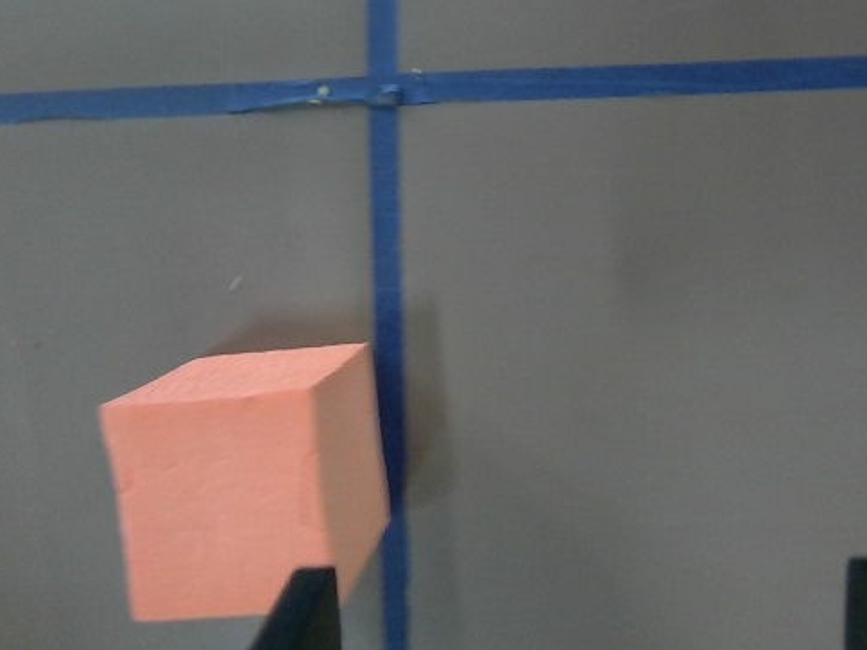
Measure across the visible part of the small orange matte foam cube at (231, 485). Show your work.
Physical size ≈ 7.8 cm
Edge pixels: (119, 499), (382, 467)
Size in the image = sqrt((382 - 119)^2 + (499 - 467)^2) = 265 px
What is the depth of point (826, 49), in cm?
25.7
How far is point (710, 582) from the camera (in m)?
0.280
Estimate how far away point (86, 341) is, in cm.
28.0
